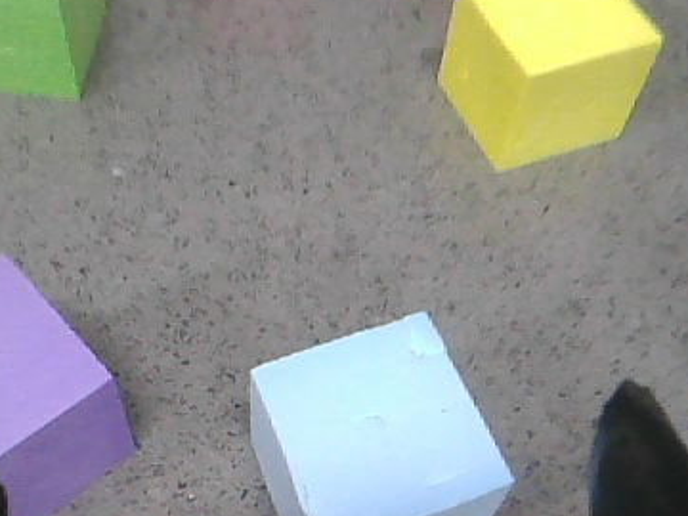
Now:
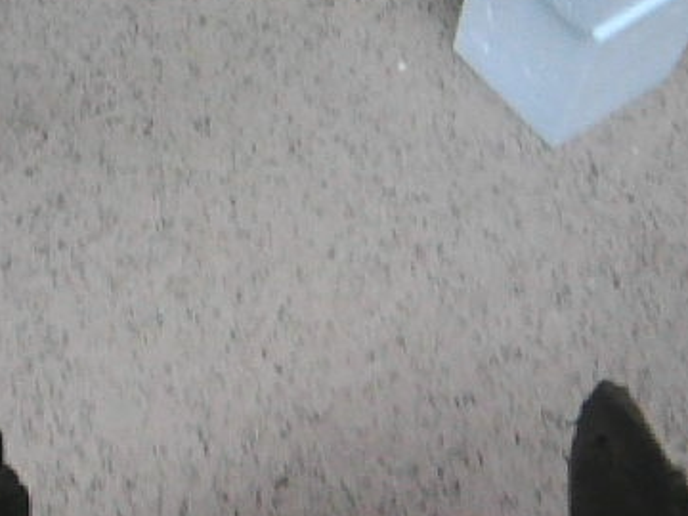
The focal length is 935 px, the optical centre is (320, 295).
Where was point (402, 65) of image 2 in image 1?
hidden
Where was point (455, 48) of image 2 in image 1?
out of view
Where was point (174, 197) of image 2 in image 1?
hidden
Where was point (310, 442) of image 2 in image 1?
out of view
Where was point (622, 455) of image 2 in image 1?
on the gripper
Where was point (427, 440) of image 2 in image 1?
out of view
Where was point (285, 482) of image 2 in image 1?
out of view
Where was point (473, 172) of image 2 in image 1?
out of view
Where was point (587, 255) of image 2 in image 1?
out of view
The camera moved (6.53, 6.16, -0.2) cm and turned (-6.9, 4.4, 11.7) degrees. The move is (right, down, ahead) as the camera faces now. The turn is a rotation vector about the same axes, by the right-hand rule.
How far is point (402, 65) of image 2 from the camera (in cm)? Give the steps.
Same point in image 1: hidden, so can't triangulate
Depth ≈ 36.0 cm
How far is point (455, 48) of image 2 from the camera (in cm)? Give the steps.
Same point in image 1: out of view, so can't triangulate
Depth ≈ 35.9 cm
